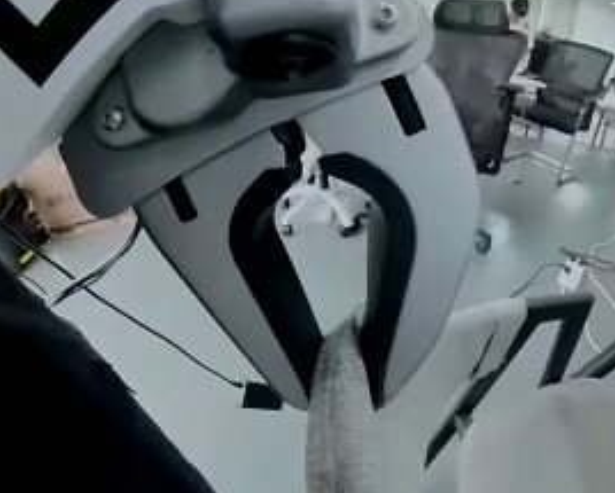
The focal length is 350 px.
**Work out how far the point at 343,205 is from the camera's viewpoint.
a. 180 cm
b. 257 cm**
a

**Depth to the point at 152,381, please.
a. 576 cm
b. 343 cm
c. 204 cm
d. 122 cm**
d

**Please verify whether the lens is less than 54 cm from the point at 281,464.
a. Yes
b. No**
b

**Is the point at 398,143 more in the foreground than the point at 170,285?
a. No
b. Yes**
b

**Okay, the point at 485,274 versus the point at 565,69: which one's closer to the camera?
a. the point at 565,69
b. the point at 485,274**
b

